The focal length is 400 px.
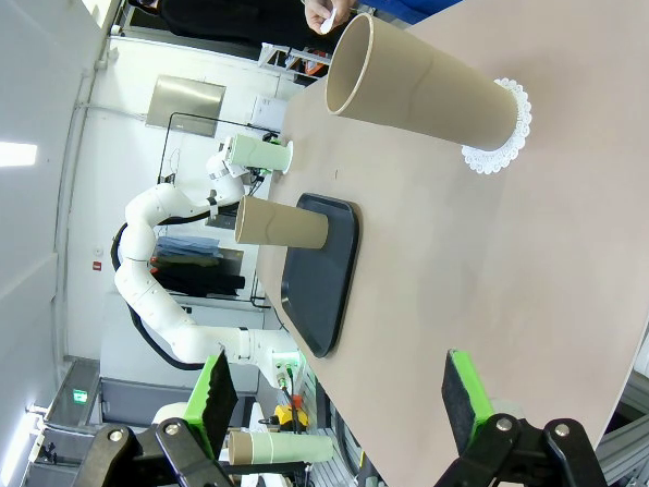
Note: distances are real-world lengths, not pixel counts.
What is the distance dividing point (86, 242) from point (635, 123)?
4628 millimetres

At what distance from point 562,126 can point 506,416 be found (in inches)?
10.31

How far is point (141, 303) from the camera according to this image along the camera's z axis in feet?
3.368

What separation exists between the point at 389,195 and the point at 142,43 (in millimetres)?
4439

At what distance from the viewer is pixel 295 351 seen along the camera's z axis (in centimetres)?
114.5

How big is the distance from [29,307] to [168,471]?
3823 millimetres

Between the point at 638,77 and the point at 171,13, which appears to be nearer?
the point at 638,77

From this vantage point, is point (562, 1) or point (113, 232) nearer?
point (562, 1)

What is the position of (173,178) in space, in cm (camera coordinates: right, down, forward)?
(-165.9, -72.2, 409.5)

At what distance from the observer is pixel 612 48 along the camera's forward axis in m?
0.213

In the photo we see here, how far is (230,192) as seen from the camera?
127.8 cm

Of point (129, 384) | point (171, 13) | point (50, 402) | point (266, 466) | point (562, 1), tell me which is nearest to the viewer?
point (562, 1)

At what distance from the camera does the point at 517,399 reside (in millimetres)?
272

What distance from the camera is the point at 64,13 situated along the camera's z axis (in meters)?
2.358

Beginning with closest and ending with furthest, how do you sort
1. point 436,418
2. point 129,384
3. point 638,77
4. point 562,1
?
point 638,77
point 562,1
point 436,418
point 129,384

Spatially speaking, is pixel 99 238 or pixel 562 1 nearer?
pixel 562 1

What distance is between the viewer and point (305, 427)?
106.6 centimetres

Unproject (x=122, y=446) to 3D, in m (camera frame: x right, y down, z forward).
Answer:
(-0.052, 0.052, 0.083)

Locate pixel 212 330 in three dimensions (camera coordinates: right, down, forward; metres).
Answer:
(-0.324, 0.251, 1.095)

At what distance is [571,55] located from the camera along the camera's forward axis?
0.832ft

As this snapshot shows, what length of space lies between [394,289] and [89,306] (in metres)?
4.490

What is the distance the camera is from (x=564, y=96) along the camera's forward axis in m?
0.261

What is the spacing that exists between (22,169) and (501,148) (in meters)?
3.345
